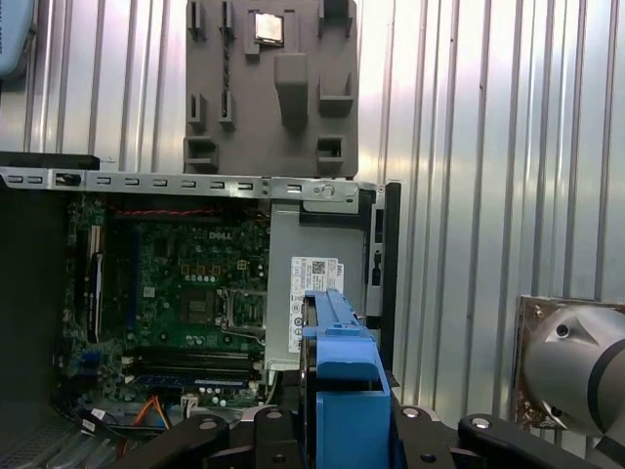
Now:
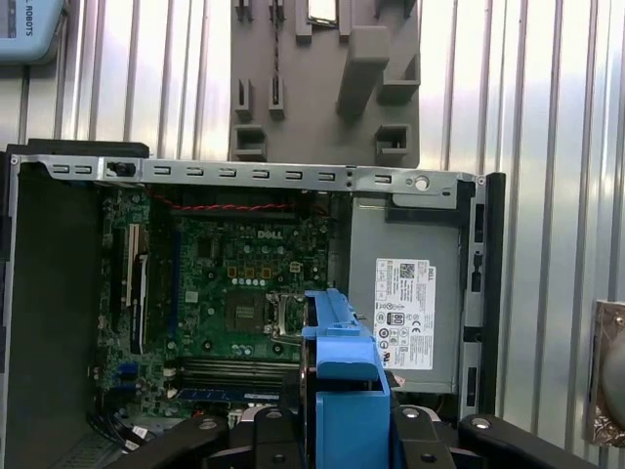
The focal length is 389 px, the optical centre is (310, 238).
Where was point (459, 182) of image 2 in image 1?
[360, 190]
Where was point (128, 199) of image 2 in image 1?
[91, 203]
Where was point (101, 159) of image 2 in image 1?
[50, 171]
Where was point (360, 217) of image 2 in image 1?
[278, 221]
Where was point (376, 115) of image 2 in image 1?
[318, 126]
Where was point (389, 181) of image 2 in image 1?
[299, 189]
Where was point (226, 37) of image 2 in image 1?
[182, 55]
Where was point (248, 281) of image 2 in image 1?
[200, 278]
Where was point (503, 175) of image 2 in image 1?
[398, 185]
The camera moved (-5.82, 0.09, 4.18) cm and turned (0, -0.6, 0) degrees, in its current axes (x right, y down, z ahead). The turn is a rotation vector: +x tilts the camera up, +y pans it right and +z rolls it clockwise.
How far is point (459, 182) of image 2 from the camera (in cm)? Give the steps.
Same point in image 1: (360, 190)
Lens distortion: small
Corrected for the turn = (360, 190) rotated by (0, 0.6, 0) degrees = (364, 190)
Shift in x = 364 − 459 = -95 px
Pixels from centre = 364 − 310 = 54 px
Depth = (focal length × move right − pixels from centre × move ahead) ÷ shift = (389 × (-5.82) − 54 × 4.18) ÷ (-95) = (-2263.98 − 225.72) ÷ (-95) = -2489.7 ÷ (-95) = 26.2 cm
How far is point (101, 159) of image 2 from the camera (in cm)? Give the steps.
Same point in image 1: (50, 171)
Lens distortion: small
Corrected for the turn = (50, 171) rotated by (0, 0.6, 0) degrees = (56, 171)
Shift in x = 56 − 101 = -45 px
Pixels from centre = 56 − 310 = -254 px
Depth = (focal length × move right − pixels from centre × move ahead) ÷ shift = (389 × (-5.82) − (-254) × 4.18) ÷ (-45) = (-2263.98 − (-1061.72)) ÷ (-45) = -1202.26 ÷ (-45) = 26.7 cm
